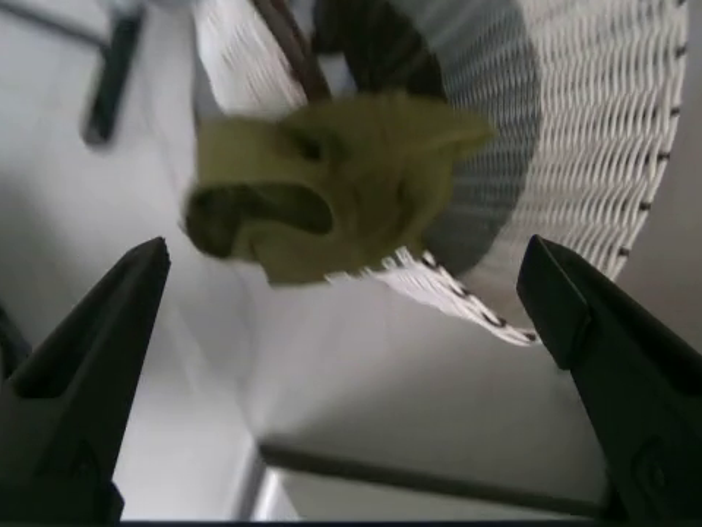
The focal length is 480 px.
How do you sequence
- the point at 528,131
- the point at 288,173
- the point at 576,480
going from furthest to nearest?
the point at 576,480 → the point at 528,131 → the point at 288,173

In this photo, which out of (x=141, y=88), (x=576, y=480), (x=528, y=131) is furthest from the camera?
(x=576, y=480)

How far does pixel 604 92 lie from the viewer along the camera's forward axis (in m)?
0.453

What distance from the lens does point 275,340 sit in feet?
2.471

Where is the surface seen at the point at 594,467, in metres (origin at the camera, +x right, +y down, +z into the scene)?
(0.516, 0.435, 1.048)

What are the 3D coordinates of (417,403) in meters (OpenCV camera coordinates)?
(0.118, 0.252, 0.867)

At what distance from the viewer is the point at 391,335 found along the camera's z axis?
845 mm

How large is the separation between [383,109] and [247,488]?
667 mm

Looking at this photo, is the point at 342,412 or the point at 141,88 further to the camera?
the point at 342,412

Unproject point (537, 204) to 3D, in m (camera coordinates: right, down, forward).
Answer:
(0.188, -0.060, 0.498)

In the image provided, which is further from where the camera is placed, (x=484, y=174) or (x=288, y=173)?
(x=484, y=174)

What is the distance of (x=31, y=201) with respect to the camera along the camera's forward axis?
1.971 feet

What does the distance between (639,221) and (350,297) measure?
48.1 cm

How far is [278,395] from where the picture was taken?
75.7 cm

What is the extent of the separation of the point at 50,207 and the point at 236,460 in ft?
1.526

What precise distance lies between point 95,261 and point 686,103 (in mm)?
1034

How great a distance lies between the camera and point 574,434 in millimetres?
1027

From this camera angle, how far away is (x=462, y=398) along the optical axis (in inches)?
35.82

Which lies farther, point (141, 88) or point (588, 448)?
point (588, 448)

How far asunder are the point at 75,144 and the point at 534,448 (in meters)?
0.988

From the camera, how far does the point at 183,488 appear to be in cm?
70.0

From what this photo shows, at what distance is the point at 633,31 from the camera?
1.383 feet

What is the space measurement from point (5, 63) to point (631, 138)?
0.730 m
